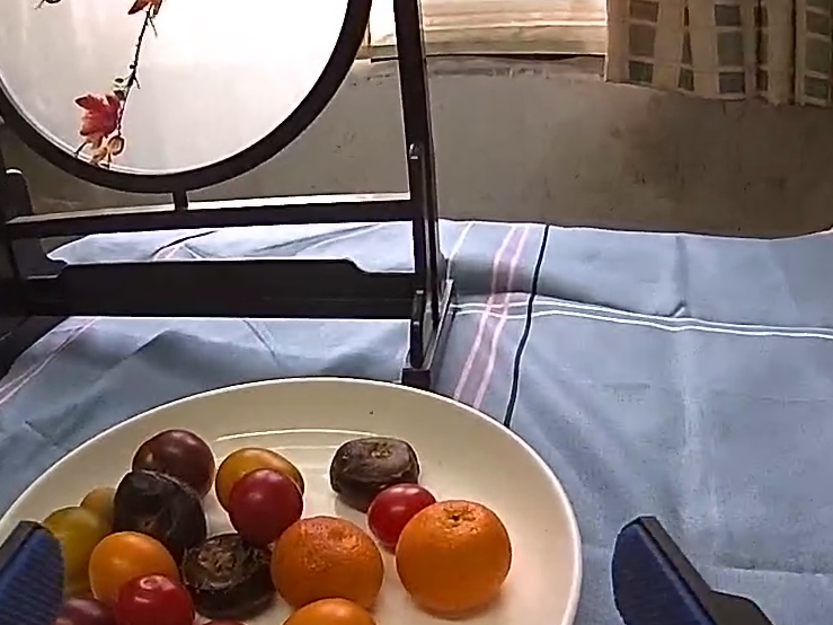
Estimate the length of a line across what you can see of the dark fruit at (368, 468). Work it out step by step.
True size ≈ 4.2 cm
Edges: (333, 488), (409, 446)
Apparent size = sqrt((409 - 333)^2 + (488 - 446)^2) = 87 px
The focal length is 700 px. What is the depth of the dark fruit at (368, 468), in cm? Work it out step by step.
Depth = focal length * true size / apparent size = 700 * 4.2 / 87 = 33.8 cm
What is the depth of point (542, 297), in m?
0.519
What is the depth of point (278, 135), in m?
0.437
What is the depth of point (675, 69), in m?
0.806
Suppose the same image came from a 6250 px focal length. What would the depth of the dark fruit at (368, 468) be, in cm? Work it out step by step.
Depth = focal length * true size / apparent size = 6250 * 4.2 / 87 = 301.7 cm
